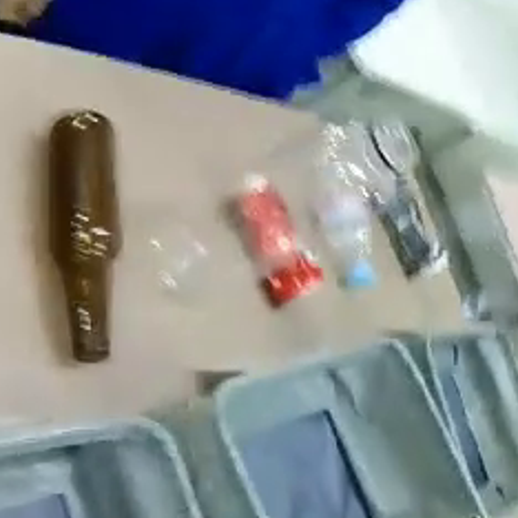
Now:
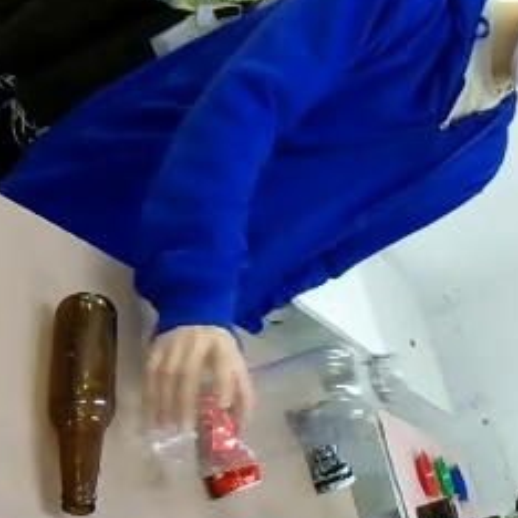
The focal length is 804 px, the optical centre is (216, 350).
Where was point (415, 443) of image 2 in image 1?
out of view
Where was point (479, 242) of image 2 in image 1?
out of view
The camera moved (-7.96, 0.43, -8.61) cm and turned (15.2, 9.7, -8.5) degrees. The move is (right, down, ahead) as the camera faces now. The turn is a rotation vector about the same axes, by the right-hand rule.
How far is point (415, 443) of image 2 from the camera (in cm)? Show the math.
In image 1: out of view, so can't triangulate
Depth ≈ 234.7 cm
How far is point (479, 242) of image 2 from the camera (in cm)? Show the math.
In image 1: out of view, so can't triangulate
Depth ≈ 339.9 cm
